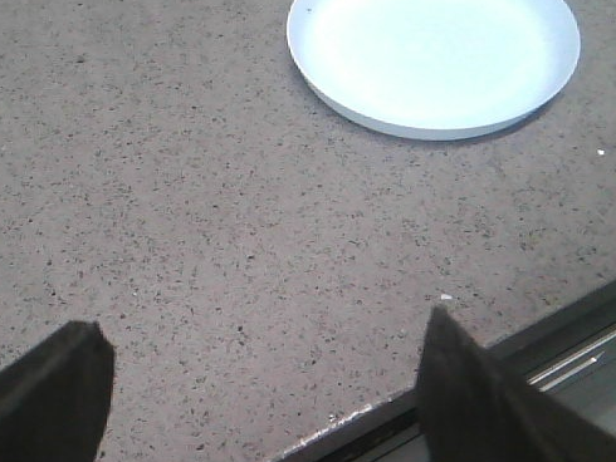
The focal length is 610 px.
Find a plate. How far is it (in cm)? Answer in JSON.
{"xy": [424, 47], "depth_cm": 41.1}
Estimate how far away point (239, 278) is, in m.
0.322
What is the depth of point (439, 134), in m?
0.360
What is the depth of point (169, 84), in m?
0.408
